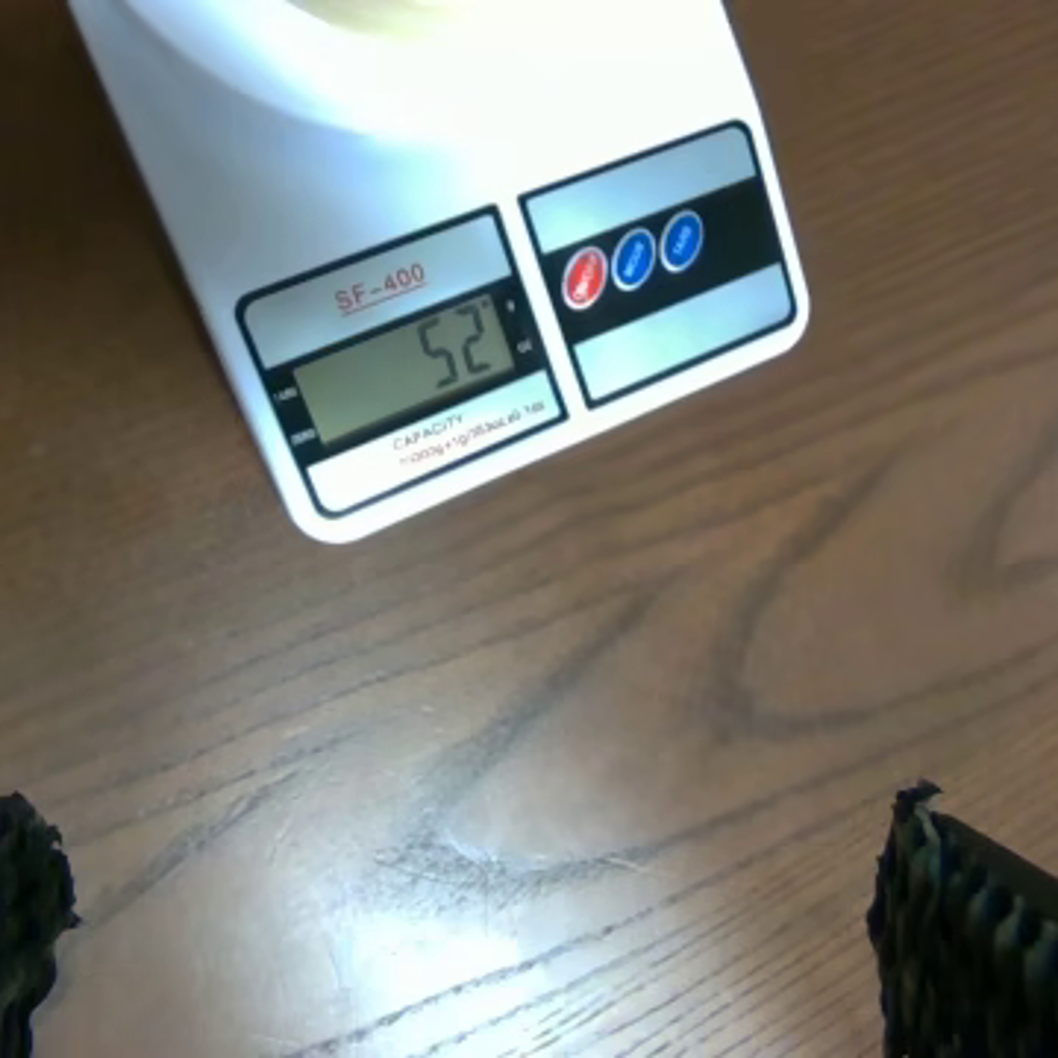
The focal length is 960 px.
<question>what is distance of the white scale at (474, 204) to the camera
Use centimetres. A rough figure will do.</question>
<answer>23</answer>
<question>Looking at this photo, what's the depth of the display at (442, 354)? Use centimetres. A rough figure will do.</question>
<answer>23</answer>
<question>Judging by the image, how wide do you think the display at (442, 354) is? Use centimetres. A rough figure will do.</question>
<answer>2</answer>
